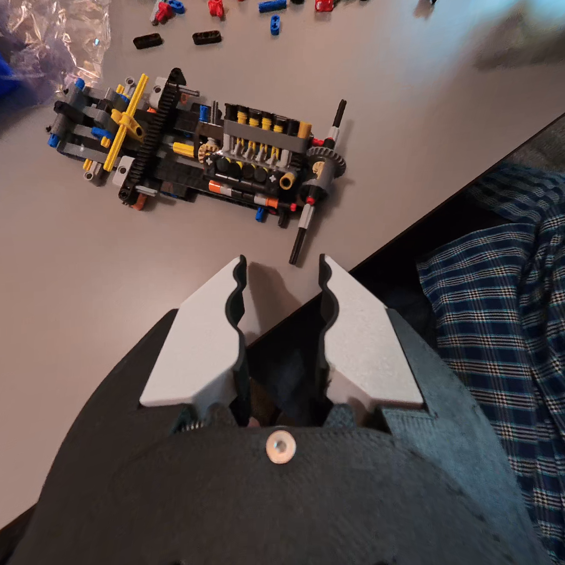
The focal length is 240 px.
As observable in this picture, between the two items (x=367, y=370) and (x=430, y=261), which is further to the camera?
(x=430, y=261)

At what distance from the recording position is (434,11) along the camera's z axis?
7.62 inches

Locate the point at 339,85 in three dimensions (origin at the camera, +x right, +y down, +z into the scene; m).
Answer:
(0.044, -0.154, 0.185)

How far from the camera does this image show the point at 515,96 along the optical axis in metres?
0.174

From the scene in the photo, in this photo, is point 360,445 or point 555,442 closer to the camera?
point 360,445

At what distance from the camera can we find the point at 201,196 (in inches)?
6.81

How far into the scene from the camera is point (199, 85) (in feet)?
0.631

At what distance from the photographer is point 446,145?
0.170 meters

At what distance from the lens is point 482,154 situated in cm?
16.7

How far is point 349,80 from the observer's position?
0.185 meters

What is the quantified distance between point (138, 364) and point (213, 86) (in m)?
0.219

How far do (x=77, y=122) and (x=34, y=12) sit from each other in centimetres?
13.7

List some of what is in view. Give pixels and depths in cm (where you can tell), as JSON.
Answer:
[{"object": "partly built lego chassis", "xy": [195, 146], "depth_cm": 16.7}, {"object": "clear plastic bag", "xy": [55, 39]}]

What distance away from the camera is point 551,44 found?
181 millimetres

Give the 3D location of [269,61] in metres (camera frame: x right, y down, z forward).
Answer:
(-0.010, -0.180, 0.193)

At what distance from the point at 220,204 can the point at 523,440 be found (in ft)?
0.867

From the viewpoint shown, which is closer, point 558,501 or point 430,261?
point 558,501

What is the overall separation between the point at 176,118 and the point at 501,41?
10.11 inches
